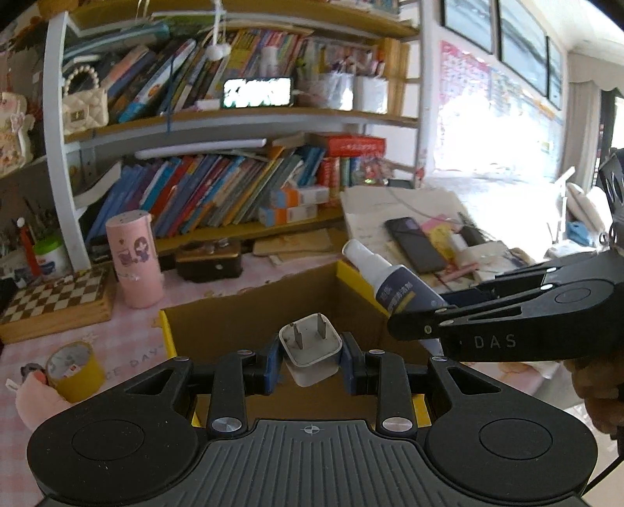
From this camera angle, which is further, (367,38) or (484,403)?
(367,38)

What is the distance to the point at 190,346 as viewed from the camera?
0.312m

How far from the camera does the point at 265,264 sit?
2.008ft

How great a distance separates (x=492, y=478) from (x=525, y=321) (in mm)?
69

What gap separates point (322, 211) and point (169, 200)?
39.5 cm

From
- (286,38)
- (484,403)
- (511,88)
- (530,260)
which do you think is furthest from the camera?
(511,88)

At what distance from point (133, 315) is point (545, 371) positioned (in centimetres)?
69.3

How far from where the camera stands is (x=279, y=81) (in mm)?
545

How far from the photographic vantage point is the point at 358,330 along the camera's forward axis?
373mm

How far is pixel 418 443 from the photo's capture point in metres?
0.055

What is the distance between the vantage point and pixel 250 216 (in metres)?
0.719

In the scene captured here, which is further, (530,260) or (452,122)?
(452,122)

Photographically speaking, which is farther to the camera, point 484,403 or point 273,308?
point 273,308

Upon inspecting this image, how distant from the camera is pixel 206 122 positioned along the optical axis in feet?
1.872

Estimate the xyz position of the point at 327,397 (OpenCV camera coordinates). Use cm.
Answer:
(1.6, 15.3, 32.5)

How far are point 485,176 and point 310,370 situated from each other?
1781mm

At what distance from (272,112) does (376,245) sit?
1.207 feet

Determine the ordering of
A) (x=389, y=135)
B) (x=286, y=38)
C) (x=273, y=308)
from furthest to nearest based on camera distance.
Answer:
(x=389, y=135) → (x=286, y=38) → (x=273, y=308)

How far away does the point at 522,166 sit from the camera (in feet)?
5.509

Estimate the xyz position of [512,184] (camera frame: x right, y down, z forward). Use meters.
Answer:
(1.301, -0.552, 1.534)

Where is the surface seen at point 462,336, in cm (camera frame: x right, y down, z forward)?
(6.6, 3.0, 11.5)

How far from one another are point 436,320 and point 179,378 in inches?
5.02

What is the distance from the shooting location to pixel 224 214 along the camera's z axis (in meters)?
0.686
